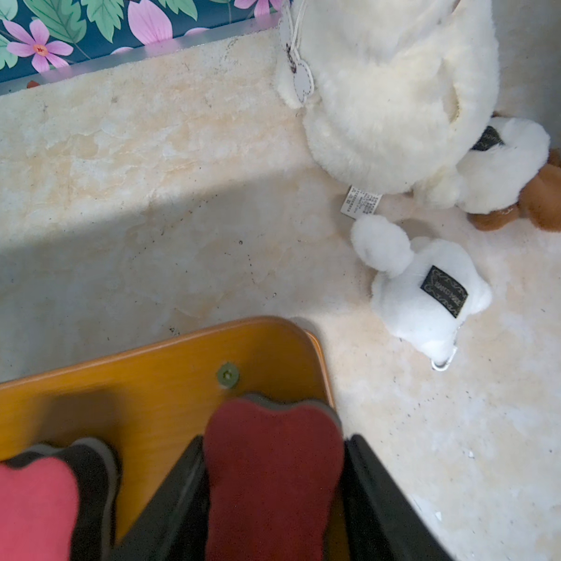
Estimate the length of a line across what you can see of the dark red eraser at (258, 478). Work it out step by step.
Real span ≈ 3.2 cm
Endpoints: (209, 478), (340, 478)
Span in the image = 340 − 209 = 131 px
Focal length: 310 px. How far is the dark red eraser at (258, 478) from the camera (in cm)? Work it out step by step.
Depth = focal length × real span / span in the image = 310 × 3.2 / 131 = 7.6 cm
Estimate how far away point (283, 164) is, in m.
0.274
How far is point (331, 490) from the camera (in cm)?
7.5
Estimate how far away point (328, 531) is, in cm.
7.8
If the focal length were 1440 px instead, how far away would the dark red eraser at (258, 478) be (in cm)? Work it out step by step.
Depth = focal length × real span / span in the image = 1440 × 3.2 / 131 = 35.2 cm
